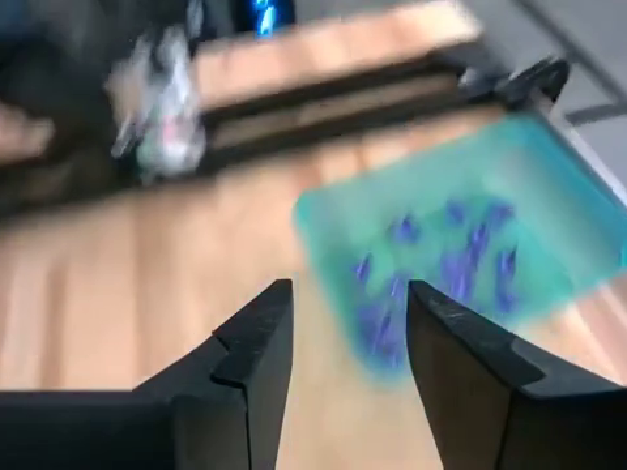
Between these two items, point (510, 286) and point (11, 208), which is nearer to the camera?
point (510, 286)

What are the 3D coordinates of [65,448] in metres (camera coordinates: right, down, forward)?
(-0.020, 0.018, 0.035)

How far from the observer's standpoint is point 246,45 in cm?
49.1

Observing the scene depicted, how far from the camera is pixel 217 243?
1.120ft

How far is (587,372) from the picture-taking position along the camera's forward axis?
63 mm

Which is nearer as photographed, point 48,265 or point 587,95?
point 48,265

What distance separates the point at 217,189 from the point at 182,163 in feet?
0.119

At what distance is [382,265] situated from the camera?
31.5 centimetres

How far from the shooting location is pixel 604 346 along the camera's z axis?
0.273m

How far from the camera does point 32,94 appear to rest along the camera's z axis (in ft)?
0.868

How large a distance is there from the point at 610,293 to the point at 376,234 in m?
0.168

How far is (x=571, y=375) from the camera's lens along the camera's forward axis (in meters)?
0.062

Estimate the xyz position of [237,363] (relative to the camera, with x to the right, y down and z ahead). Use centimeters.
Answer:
(-1.2, 2.0, 6.5)

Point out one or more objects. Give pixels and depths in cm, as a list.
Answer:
- teal bin (477, 248): 31.7 cm

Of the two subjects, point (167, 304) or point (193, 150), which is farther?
point (193, 150)

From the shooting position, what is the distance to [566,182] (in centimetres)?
28.7

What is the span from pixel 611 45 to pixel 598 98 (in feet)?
1.270

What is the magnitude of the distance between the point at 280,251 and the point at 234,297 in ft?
0.163
